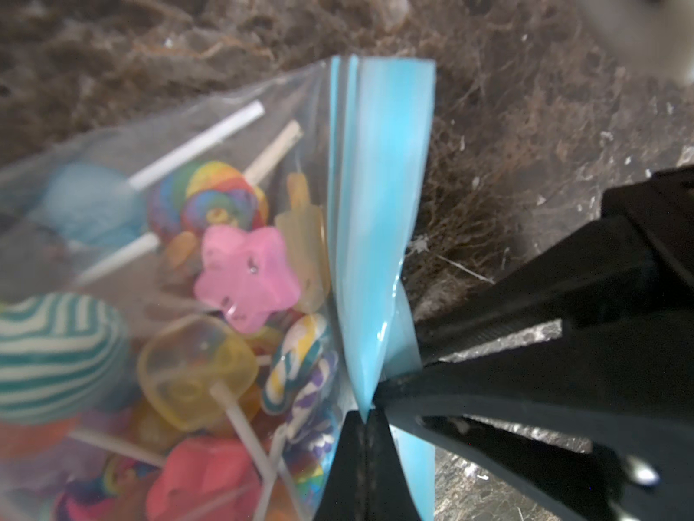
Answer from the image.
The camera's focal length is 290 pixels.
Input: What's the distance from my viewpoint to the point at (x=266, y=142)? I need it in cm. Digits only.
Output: 7.6
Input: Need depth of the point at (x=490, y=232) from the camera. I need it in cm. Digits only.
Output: 10.8
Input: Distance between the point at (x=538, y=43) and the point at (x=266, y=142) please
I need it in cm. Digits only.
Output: 9.5
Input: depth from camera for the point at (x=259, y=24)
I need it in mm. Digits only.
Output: 70
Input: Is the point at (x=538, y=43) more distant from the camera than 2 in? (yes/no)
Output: yes
